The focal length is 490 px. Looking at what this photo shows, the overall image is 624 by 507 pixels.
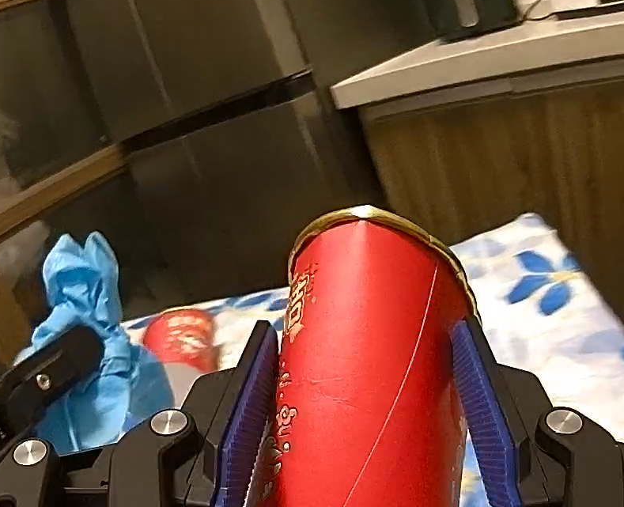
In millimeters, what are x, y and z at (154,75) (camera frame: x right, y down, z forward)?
(-376, -405, 1030)

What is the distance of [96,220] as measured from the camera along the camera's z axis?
1356 mm

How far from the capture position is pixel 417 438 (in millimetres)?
95

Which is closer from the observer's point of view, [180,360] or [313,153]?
[180,360]

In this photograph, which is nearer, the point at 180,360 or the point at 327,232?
the point at 327,232

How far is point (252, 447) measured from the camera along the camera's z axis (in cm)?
8.8

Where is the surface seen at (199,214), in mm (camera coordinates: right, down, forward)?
(-286, -95, 1200)

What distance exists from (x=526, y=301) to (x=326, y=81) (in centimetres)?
66.9

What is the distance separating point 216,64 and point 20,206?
68.8cm

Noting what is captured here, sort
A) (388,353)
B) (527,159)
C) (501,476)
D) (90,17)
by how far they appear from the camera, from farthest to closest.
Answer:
(90,17)
(527,159)
(388,353)
(501,476)

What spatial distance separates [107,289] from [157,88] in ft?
3.206

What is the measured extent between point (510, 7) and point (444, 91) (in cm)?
38.3

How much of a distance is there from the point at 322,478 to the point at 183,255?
132.8cm

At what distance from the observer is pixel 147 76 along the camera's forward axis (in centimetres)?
104.6

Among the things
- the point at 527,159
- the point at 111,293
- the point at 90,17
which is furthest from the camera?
the point at 90,17

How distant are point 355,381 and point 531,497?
0.146 feet

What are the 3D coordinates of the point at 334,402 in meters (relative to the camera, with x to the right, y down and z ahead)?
(0.004, 0.031, 0.096)

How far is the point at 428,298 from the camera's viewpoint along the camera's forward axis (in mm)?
111

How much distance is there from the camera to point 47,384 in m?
0.145

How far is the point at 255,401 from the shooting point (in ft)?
0.310

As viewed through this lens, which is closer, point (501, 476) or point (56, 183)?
point (501, 476)

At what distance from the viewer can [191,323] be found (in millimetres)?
424

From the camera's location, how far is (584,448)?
0.214 ft
